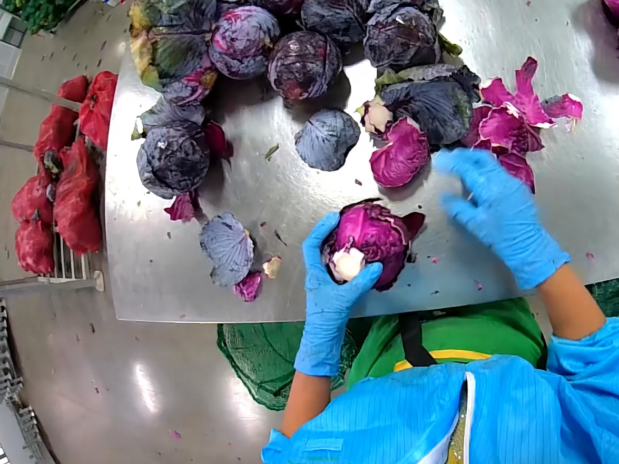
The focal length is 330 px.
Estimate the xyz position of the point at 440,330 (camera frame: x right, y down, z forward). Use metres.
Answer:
(0.178, 0.140, 0.412)

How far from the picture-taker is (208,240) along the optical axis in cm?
54.7

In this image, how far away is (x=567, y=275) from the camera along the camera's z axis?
0.249m

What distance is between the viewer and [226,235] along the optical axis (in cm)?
54.9

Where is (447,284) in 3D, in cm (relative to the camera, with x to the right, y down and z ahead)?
(20.1, 7.9, 44.4)

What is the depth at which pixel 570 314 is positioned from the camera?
24.1cm

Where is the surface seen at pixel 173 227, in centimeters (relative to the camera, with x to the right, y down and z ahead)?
(-27.3, -0.9, 60.2)

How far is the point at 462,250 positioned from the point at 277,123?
0.366 m

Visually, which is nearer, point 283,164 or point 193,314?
point 283,164

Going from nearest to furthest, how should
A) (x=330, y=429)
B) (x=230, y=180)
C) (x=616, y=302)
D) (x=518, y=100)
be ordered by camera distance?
(x=330, y=429) < (x=518, y=100) < (x=230, y=180) < (x=616, y=302)

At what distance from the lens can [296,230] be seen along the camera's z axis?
1.679 ft

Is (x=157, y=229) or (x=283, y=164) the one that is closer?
(x=283, y=164)

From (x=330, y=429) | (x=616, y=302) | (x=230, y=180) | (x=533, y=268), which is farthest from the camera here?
(x=616, y=302)

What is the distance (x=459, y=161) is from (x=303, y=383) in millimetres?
317

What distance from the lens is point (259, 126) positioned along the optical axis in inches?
21.54

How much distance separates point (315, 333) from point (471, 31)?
533 mm

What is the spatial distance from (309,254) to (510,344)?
0.310 m

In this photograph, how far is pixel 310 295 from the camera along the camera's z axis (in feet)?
1.268

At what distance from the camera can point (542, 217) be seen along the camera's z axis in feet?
1.281

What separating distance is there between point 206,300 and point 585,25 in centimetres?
88.2

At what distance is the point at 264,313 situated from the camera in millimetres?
537

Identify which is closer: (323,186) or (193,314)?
(323,186)

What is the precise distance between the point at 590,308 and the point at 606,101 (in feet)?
1.259
